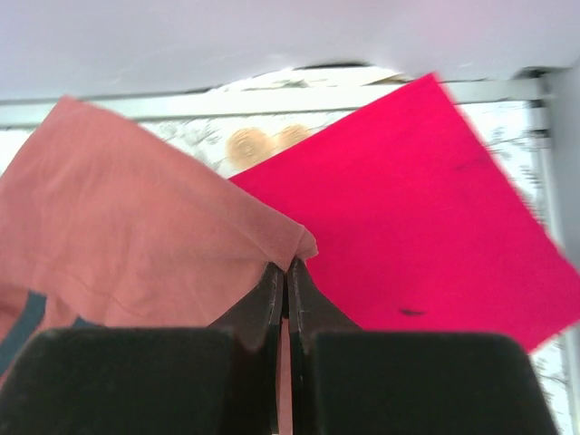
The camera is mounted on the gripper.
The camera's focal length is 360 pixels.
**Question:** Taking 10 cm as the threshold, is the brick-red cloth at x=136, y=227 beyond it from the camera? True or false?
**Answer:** true

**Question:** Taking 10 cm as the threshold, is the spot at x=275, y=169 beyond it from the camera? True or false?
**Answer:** true

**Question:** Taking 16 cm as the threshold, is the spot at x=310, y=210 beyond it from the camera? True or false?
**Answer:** true

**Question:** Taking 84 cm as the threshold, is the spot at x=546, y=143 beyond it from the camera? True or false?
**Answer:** false

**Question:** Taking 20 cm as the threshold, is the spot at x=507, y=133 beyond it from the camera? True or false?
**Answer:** true

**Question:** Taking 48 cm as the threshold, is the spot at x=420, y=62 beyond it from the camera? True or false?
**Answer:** false

